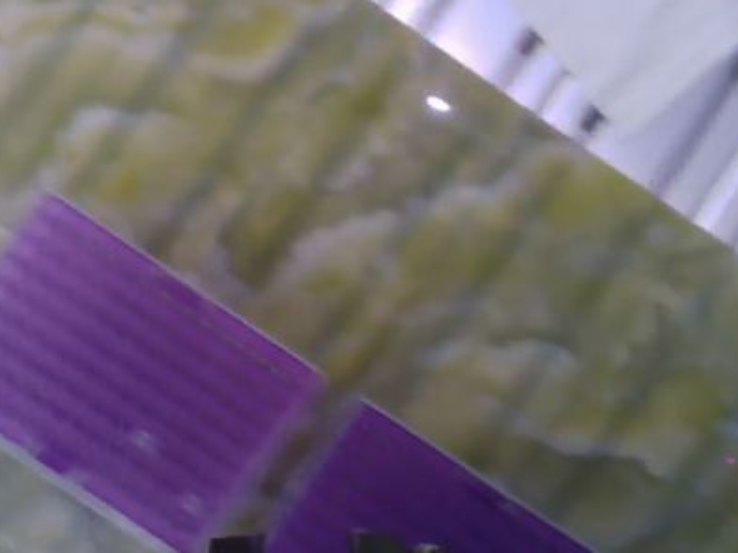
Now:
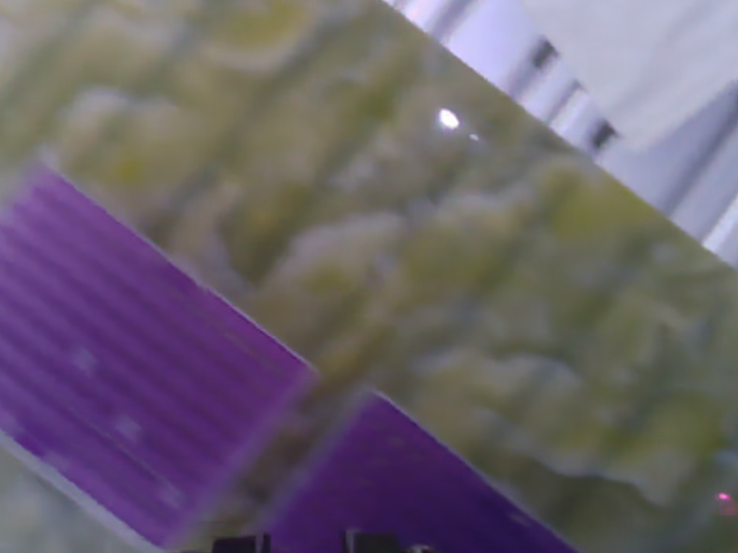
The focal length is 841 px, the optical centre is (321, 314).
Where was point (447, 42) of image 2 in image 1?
[432, 37]
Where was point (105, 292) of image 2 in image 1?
[114, 311]
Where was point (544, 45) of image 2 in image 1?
[530, 35]
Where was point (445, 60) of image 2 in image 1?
[432, 55]
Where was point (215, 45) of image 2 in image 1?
[204, 55]
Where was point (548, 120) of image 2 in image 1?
[537, 109]
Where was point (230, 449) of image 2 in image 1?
[245, 455]
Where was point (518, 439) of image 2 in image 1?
[524, 424]
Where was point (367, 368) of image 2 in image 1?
[372, 364]
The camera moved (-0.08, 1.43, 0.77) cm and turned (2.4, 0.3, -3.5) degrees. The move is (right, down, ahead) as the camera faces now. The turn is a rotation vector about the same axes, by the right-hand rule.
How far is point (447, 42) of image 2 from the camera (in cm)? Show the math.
Match in image 1: (432, 37)
Lens distortion: small
With the camera's turn undone = (432, 37) rotated by (-2.4, -0.3, 3.5) degrees = (442, 83)
Shift in y = 83 - 42 = 41 px
Pixels from centre = 83 - 314 = -231 px
Depth = (focal length * move down - pixels from centre * move ahead) / shift = (841 * 1.43 - (-231) * 0.77) / 41 = (1202.63 - (-177.87)) / 41 = 1380.5 / 41 = 33.7 cm
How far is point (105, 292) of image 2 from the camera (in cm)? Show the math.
Match in image 1: (114, 311)
Lens distortion: small
With the camera's turn undone = (114, 311) rotated by (-2.4, -0.3, 3.5) degrees = (109, 333)
Shift in y = 333 - 292 = 41 px
Pixels from centre = 333 - 314 = 19 px
Depth = (focal length * move down - pixels from centre * move ahead) / shift = (841 * 1.43 - 19 * 0.77) / 41 = (1202.63 - 14.63) / 41 = 1188 / 41 = 29.0 cm
